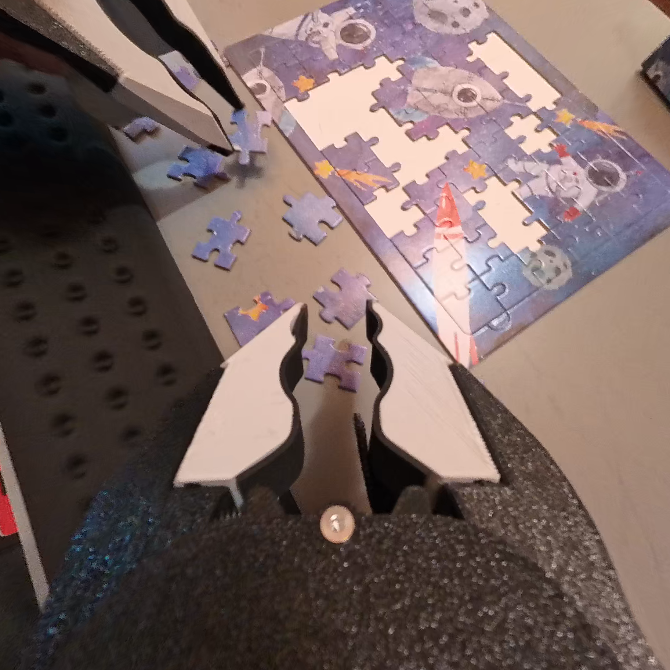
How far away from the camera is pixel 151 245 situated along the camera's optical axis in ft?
0.593

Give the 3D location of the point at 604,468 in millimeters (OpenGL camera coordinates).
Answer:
(149, -74, -160)

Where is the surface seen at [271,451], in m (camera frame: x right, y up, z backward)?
(-0.014, -0.027, -0.068)

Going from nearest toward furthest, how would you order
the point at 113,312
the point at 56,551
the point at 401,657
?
the point at 401,657 < the point at 56,551 < the point at 113,312

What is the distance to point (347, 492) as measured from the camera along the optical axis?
15.9cm

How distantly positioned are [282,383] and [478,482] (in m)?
0.056

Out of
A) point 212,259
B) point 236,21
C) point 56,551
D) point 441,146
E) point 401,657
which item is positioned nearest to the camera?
point 401,657

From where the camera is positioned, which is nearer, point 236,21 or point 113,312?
point 113,312

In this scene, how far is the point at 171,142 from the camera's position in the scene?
8.47 inches

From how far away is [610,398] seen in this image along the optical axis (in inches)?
6.67

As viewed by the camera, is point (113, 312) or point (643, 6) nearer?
point (113, 312)

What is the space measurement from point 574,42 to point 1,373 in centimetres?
45.4

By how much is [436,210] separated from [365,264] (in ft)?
0.209

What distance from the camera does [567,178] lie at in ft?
0.679

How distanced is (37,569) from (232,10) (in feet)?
1.316

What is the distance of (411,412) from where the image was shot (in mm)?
77

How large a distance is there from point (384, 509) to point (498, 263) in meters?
0.165

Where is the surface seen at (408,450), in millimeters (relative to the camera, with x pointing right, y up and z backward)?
(17, -26, -68)

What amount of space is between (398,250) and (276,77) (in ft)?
0.563

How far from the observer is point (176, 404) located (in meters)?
0.144

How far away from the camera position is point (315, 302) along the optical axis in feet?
0.612

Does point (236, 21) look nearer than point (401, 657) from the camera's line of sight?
No

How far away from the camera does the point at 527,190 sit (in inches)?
8.06
